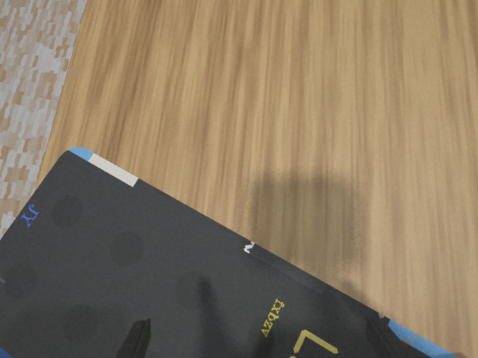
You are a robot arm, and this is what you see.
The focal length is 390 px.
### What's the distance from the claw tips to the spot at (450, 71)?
Approximately 19.4 centimeters.

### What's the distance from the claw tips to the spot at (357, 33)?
Approximately 19.6 centimeters.

